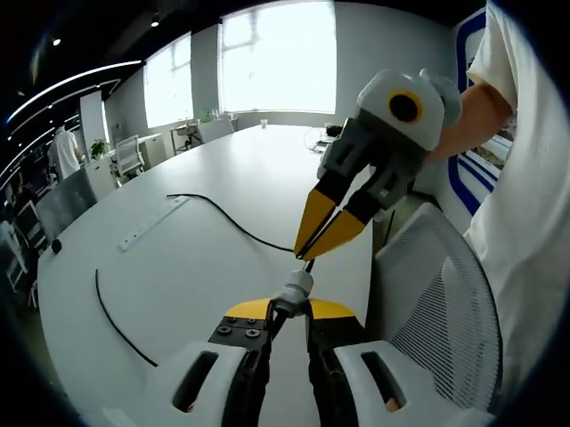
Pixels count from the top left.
Question: What is the depth value of the spot at <150, 173>, in centimetres? Answer in JSON.
Answer: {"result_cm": 85.1}

Question: Is the spot at <214, 308> or the spot at <264, 267> the nearer one? Answer in JSON.
Answer: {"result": "spot at <214, 308>"}

Question: Estimate depth: the spot at <449, 211>. Give it in centimetres. Answer in JSON.
Answer: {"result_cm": 158.7}

Question: If you measured straight from the spot at <264, 267> to the spot at <214, 308> with a ruler, what would you get, in centimetres? Answer in JSON.
Answer: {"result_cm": 12.6}

